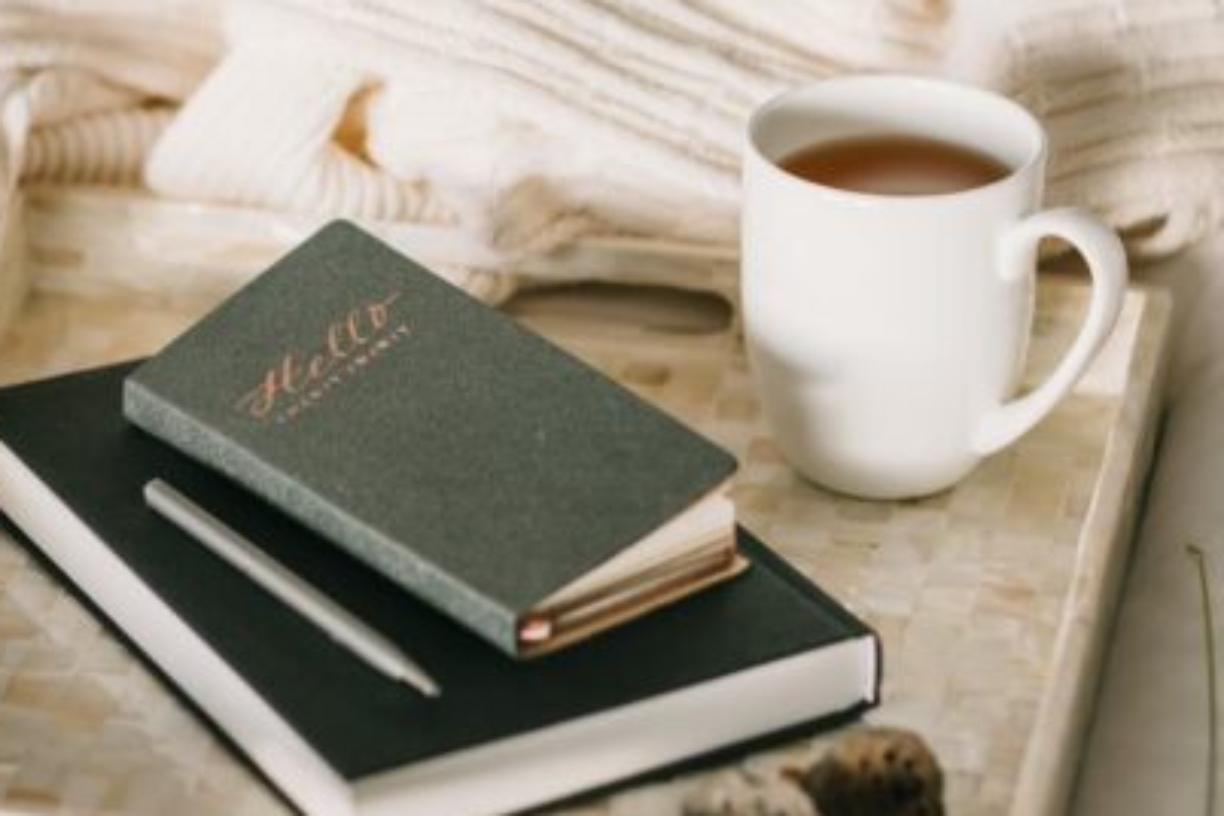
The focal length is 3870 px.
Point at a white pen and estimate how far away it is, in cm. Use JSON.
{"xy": [287, 586], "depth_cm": 96.1}
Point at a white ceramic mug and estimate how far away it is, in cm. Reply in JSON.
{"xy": [905, 290], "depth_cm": 102.2}
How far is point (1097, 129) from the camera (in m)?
1.177
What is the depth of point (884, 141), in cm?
107.3
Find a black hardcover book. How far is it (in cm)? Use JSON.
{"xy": [369, 714], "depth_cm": 92.1}
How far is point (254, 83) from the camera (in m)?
1.200
